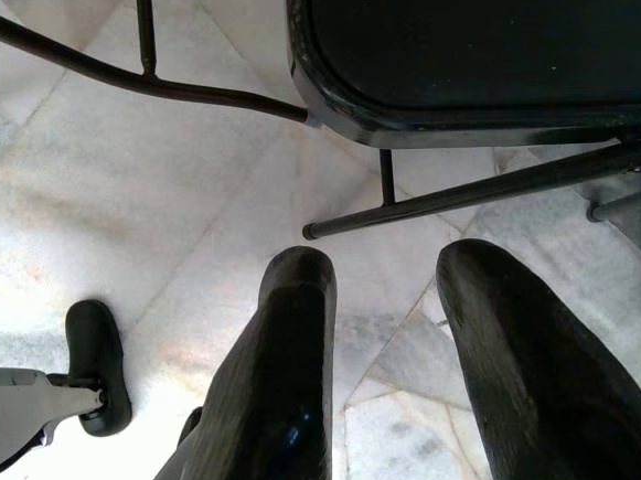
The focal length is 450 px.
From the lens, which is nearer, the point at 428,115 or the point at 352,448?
the point at 428,115

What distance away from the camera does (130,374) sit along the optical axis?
648 millimetres

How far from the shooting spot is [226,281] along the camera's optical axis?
65.4cm

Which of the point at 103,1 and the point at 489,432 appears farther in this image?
the point at 103,1

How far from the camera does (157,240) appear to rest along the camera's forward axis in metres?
0.656

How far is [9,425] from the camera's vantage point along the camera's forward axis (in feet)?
1.420

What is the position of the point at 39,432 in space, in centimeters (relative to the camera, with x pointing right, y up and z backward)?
(-29.8, -20.3, -47.3)

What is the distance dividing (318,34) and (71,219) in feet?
1.804

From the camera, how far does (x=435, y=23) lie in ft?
0.838

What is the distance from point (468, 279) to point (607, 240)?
704 mm

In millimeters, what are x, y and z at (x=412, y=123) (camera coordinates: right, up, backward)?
(53, 67, -256)

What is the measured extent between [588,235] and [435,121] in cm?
53.4

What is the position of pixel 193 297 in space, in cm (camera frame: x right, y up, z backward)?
(-18.5, -8.4, -65.3)

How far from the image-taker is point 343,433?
650 millimetres

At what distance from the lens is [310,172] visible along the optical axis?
0.664 meters

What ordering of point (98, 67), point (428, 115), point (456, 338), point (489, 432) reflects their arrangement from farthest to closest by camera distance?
point (98, 67), point (428, 115), point (456, 338), point (489, 432)

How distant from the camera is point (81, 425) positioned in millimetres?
646

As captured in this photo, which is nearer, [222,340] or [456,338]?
[456,338]

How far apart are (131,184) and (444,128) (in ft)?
1.746

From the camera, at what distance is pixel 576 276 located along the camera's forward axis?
2.170 feet

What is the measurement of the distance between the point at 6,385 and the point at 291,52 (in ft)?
1.365

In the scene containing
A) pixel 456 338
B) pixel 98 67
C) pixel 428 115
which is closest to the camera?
pixel 456 338

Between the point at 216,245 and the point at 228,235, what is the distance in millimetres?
23
